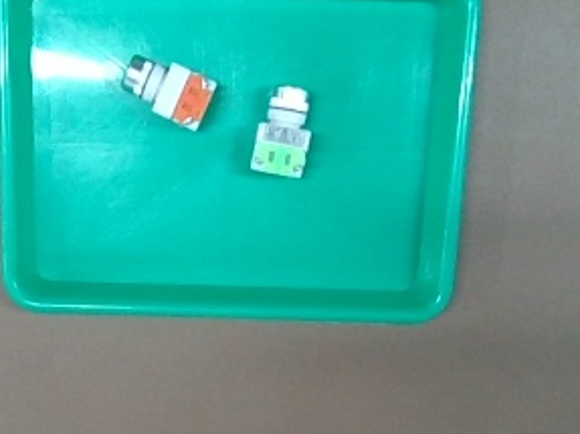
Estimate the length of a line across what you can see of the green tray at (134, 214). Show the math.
Actual size ≈ 33.4 cm
Edges: (1, 133), (465, 145)
Apparent size = √((465 - 1)² + (145 - 133)²) = 464 px
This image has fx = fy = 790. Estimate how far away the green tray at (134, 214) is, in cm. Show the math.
Distance = focal length · actual size / apparent size = 790 · 33.4 / 464 = 56.9 cm
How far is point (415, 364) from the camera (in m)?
0.62
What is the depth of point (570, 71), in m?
0.57
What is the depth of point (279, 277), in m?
0.61
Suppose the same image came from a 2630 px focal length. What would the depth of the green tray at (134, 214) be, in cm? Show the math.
Distance = focal length · actual size / apparent size = 2630 · 33.4 / 464 = 189.3 cm
